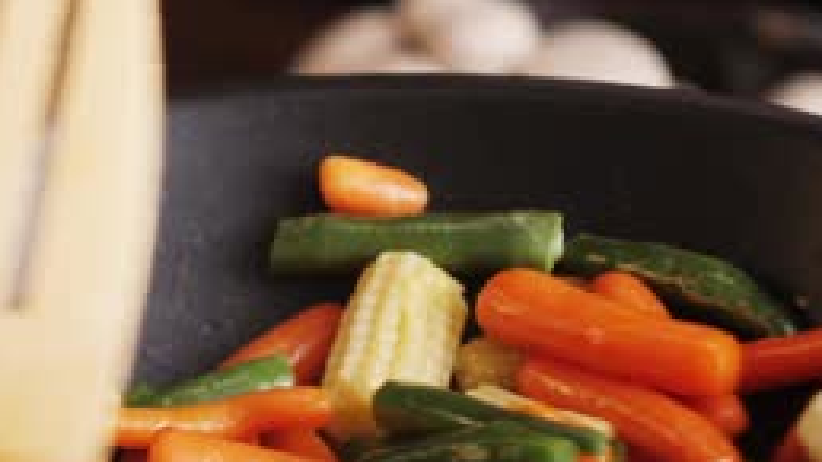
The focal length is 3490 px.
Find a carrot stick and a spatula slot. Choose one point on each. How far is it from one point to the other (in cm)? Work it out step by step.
Carrot stick: pixel (606, 336), depth: about 70.8 cm
Spatula slot: pixel (46, 148), depth: about 60.3 cm
Difference in the image plane: about 11.8 cm
Depth difference = 70.8 - 60.3 = 10.5 cm
Distance = sqrt(difference in the image plane^2 + depth difference^2) = sqrt(11.8^2 + 10.5^2) = 15.8 cm
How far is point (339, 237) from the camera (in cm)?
74.4
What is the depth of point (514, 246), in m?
0.730
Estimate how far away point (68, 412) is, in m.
0.593
